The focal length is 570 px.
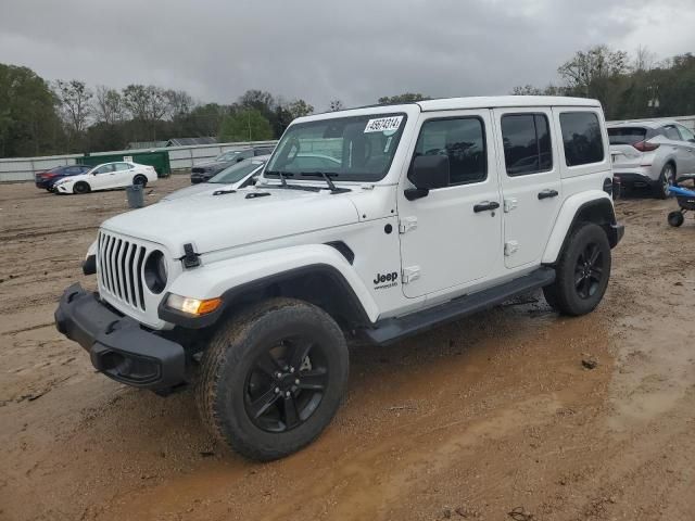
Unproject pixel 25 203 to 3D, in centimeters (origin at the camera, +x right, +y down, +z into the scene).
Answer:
(-1285, -227, 2270)

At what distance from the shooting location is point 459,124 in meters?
4.15

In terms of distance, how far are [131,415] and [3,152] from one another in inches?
2543

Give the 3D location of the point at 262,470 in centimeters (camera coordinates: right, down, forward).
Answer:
(-48, 119, 322)

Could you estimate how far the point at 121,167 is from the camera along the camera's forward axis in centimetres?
2688

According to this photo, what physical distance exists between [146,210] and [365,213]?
60.9 inches

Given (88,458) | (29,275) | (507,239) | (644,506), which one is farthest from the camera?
(29,275)

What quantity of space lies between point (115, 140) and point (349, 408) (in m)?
68.6

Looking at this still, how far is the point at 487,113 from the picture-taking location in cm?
432

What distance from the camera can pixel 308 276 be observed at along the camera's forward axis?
3.46 metres

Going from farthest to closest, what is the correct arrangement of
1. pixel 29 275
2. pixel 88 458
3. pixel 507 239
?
pixel 29 275 → pixel 507 239 → pixel 88 458

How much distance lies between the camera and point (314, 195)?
3.69 metres

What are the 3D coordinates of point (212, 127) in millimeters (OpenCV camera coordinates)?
(-18369, -18074, 77312)

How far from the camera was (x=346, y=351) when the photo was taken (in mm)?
3461

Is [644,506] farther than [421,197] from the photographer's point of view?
No

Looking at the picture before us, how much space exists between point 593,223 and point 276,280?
142 inches

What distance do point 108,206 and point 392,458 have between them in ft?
59.2

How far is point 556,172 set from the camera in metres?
4.88

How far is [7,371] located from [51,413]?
1.12m

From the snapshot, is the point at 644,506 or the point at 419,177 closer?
the point at 644,506

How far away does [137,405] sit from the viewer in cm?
412

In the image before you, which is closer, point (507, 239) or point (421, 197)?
point (421, 197)

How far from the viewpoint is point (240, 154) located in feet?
80.2
